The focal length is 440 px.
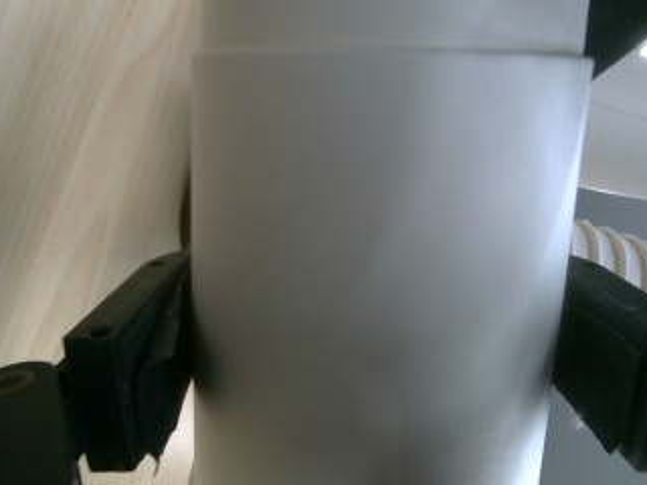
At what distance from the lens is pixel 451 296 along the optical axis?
60 mm

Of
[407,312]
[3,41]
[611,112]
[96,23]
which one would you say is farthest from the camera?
[611,112]

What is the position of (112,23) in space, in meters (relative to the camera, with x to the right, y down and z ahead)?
(-0.068, -0.070, 0.140)

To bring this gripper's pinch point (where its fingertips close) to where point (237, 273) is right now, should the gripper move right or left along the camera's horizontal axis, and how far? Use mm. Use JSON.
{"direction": "left", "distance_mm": 22}

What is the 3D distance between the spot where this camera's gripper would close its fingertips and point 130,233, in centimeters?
11.7

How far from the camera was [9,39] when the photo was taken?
0.109m

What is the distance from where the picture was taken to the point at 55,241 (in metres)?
0.145

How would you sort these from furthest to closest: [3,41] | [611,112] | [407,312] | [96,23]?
[611,112] → [96,23] → [3,41] → [407,312]

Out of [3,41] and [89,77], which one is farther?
[89,77]

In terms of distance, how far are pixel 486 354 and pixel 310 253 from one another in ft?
0.098

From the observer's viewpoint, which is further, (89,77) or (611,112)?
(611,112)

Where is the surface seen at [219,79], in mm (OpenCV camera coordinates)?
(-15, -23, 63)

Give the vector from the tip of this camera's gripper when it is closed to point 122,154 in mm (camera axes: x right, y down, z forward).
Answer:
(-84, -39, 52)

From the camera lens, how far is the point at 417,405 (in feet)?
0.208

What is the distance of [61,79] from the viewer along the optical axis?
0.128 meters

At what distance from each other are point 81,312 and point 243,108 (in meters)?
0.143

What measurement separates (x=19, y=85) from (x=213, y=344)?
0.094 metres

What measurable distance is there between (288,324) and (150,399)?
0.085 feet

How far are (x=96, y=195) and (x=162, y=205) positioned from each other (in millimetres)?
47

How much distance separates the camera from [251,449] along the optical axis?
0.072 meters

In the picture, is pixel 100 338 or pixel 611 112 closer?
pixel 100 338

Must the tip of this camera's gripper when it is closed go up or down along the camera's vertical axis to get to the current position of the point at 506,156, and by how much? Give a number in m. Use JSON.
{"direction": "up", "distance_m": 0.018}

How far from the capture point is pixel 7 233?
4.91 inches

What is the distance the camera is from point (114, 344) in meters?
0.062

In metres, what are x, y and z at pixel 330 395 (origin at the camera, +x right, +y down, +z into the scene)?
(0.001, 0.022, 0.064)

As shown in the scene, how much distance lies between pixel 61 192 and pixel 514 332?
5.47 inches

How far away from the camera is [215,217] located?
0.069 m
